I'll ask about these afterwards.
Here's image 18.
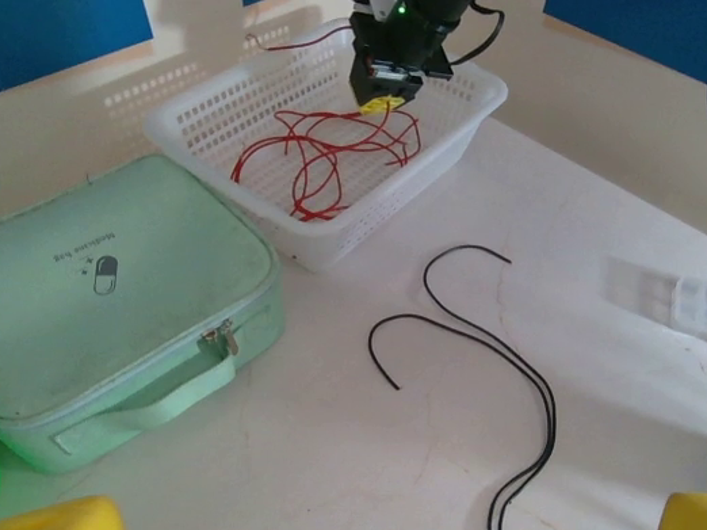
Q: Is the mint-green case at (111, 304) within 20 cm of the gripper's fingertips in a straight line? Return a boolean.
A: false
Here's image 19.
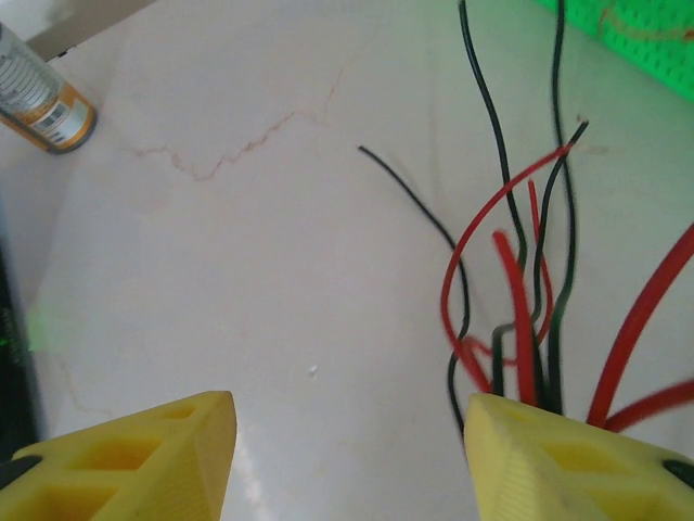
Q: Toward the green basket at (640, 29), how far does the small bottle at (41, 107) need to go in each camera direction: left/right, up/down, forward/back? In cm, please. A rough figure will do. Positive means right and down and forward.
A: 38, -2, -7
